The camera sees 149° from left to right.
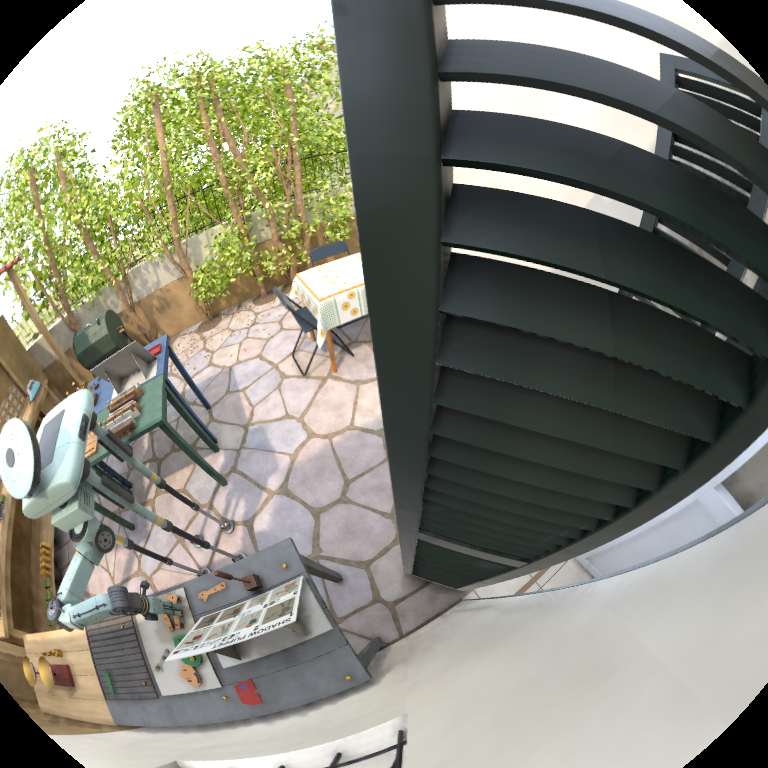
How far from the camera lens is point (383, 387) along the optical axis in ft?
0.816

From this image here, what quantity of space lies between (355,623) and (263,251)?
3.954m

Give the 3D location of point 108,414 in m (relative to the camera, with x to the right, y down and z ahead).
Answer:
(-1.743, 0.193, 1.266)

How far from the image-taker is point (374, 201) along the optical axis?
135mm

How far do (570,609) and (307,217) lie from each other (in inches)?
165.37

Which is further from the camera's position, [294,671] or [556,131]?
[294,671]

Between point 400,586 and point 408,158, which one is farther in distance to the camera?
point 400,586

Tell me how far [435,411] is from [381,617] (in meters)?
1.565

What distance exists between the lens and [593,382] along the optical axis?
168 millimetres

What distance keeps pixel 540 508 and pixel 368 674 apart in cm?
72.8

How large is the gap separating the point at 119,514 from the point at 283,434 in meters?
1.743

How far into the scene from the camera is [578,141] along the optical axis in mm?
83

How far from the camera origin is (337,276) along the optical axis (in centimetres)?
218.0

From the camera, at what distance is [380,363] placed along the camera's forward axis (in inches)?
8.97

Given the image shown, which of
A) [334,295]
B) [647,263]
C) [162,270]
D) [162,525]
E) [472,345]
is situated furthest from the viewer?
[162,270]

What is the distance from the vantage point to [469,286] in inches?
6.55

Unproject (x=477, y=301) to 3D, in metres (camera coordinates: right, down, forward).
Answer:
(0.056, -0.049, 0.165)

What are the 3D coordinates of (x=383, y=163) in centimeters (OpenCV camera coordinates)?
(0.0, -10.9, 11.7)

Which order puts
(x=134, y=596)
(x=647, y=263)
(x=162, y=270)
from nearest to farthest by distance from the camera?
(x=647, y=263) → (x=134, y=596) → (x=162, y=270)

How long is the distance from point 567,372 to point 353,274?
220.6cm

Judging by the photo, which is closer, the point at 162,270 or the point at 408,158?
the point at 408,158

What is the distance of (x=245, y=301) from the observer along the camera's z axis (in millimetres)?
3602

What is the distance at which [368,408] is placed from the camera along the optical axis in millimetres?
2222
